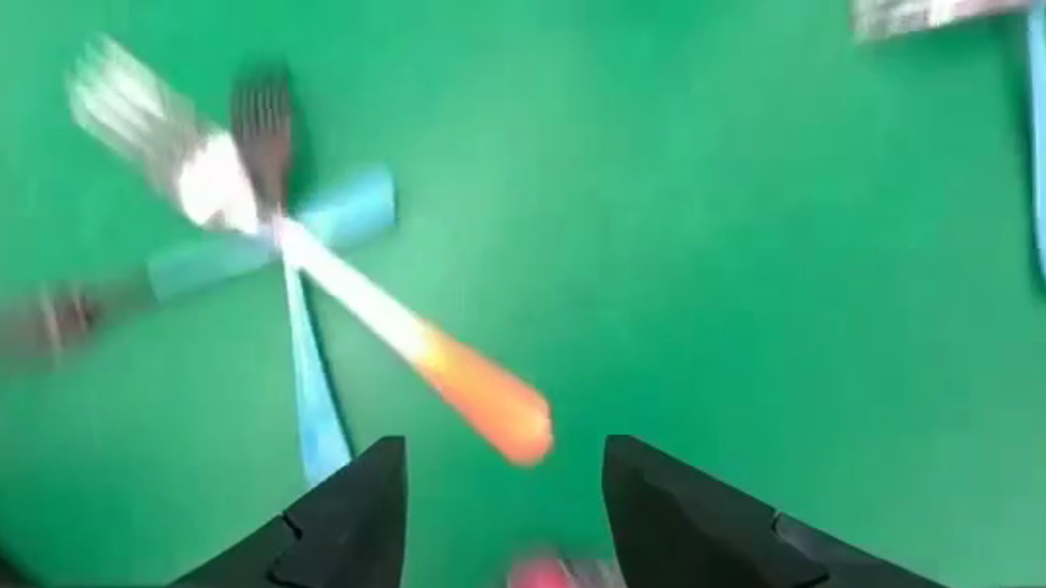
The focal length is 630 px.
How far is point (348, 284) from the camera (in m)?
0.233
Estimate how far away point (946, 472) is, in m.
0.217
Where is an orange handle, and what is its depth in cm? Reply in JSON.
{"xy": [495, 400], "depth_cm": 22.5}
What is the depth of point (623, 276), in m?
0.231
